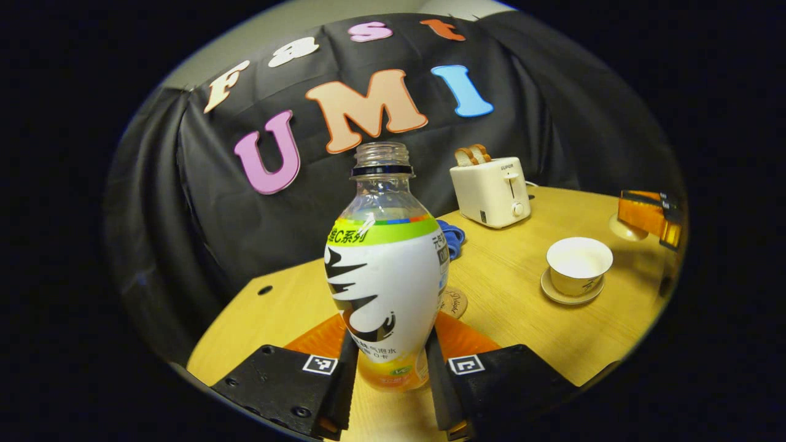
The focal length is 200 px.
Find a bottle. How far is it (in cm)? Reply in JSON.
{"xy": [385, 282], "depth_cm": 7.6}
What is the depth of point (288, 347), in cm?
7.6
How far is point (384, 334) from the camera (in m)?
0.083
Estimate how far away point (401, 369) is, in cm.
9.8
